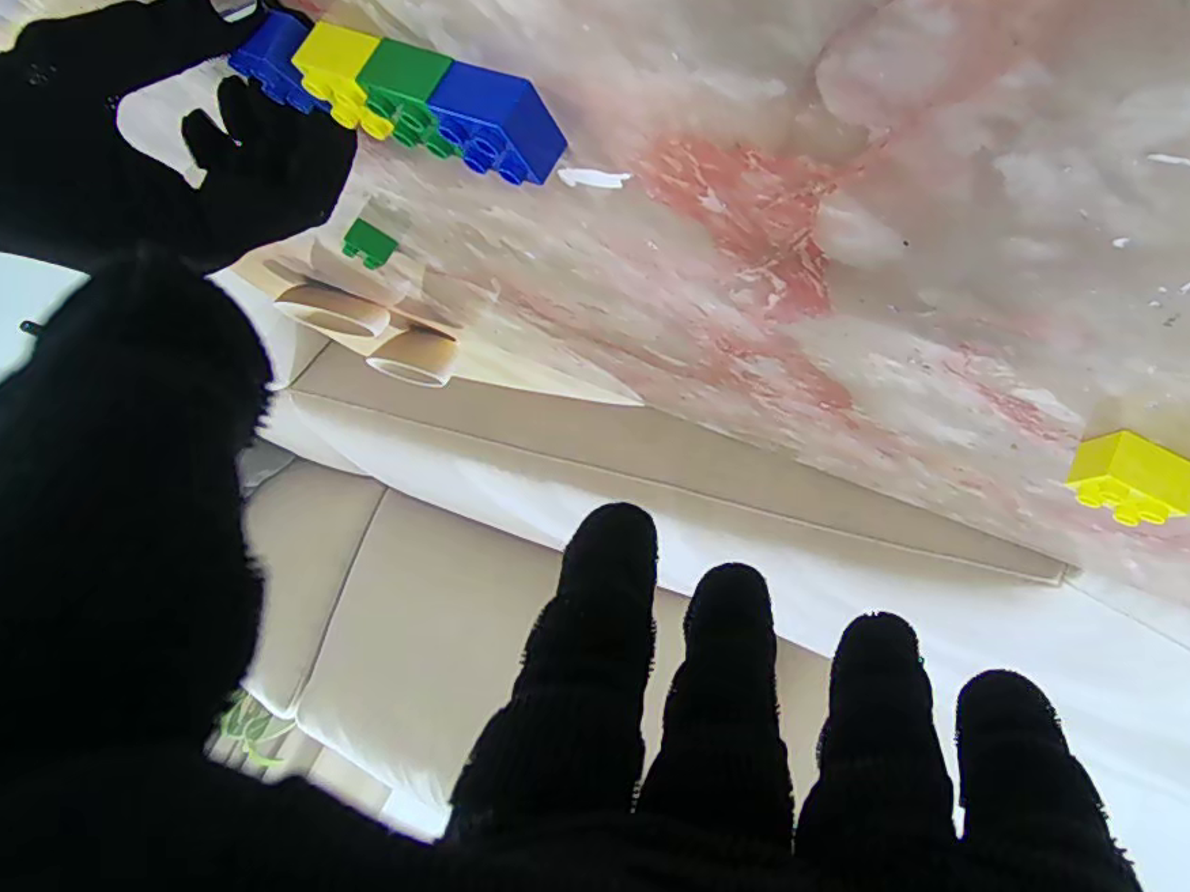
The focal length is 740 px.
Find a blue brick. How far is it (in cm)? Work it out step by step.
Pixel: (495, 120)
Opposite edges: (427, 103), (565, 145)
Size in the image = sqrt((565 - 427)^2 + (145 - 103)^2) = 144 px
True size: about 4.5 cm
Distance from the camera = focal length * true size / size in the image = 740 * 4.5 / 144 = 23.1 cm
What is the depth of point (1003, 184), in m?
0.18
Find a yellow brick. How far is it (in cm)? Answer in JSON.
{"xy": [1130, 476], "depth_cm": 26.4}
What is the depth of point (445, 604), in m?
0.64
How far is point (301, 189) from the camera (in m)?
0.30
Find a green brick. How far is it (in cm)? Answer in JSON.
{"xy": [404, 68], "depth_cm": 24.3}
